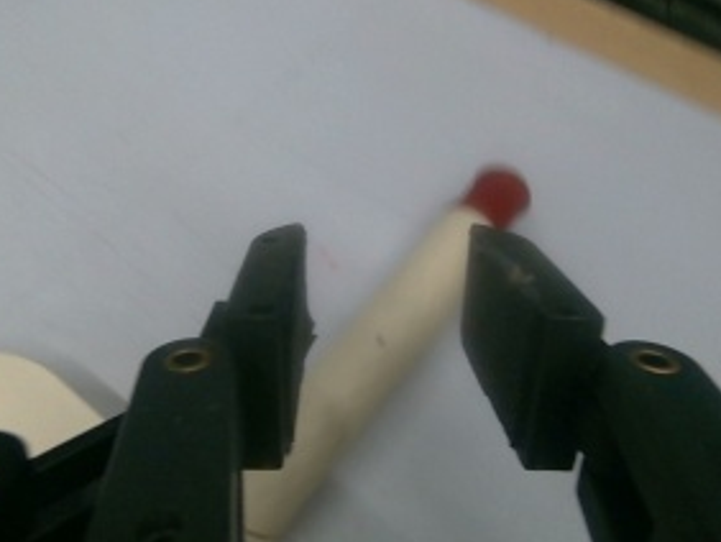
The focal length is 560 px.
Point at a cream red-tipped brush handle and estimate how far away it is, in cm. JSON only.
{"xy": [372, 356], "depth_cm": 17.2}
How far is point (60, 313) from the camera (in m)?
0.167
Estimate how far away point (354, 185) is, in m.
0.214
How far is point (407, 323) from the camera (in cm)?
18.0
